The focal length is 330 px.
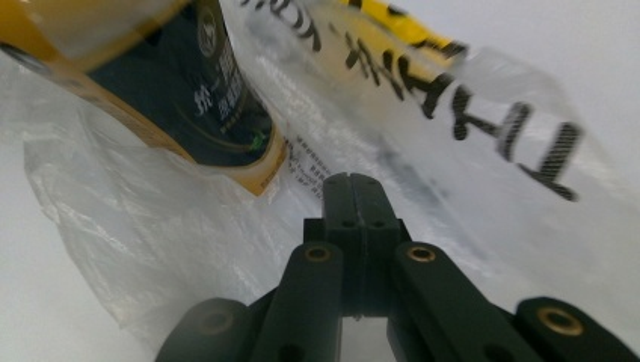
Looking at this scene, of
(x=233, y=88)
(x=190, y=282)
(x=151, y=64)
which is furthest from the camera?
(x=190, y=282)

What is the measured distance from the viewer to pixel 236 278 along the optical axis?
168 millimetres

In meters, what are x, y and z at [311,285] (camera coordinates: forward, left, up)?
(0.062, 0.001, -0.020)

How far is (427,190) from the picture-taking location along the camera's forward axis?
0.175m

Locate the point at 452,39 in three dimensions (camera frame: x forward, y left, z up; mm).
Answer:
(209, -85, 90)

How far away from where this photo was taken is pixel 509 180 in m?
0.169

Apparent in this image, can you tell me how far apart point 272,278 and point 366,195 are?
3.50 inches

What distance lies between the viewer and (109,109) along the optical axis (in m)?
0.102

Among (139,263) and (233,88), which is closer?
(233,88)

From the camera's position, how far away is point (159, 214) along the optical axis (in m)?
0.184

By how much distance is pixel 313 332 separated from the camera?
0.051 meters

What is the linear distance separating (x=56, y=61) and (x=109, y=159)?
5.35 inches

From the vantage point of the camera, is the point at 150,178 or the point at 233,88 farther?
the point at 150,178

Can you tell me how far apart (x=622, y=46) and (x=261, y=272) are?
245 millimetres

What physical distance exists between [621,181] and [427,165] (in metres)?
0.093

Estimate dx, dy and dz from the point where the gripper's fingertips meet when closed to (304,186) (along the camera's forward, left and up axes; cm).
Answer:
(7.0, 1.7, 0.3)

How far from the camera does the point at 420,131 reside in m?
0.186

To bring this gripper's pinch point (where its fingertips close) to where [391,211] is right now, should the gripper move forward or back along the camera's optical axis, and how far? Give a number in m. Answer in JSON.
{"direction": "back", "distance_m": 0.026}

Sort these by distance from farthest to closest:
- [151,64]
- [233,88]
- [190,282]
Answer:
[190,282] > [233,88] > [151,64]

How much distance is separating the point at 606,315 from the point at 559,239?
3.5 centimetres

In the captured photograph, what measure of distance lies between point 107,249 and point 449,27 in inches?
9.77

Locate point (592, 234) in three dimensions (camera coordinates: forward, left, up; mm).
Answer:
(155, -130, -26)

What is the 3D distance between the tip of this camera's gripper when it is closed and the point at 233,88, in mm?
58

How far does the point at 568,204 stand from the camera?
16.2cm

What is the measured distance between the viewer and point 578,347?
4.9 centimetres

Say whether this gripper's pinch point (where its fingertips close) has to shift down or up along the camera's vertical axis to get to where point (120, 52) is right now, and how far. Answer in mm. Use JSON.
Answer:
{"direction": "up", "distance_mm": 38}
